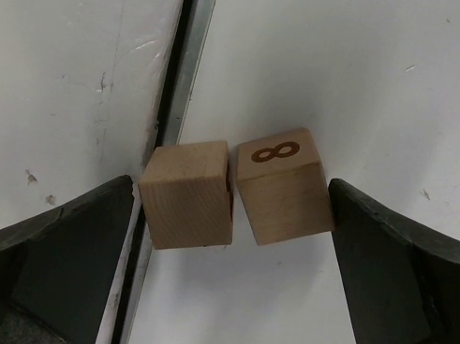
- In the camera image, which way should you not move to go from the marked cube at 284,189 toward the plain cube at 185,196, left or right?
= right
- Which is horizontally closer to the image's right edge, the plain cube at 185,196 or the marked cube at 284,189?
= the marked cube
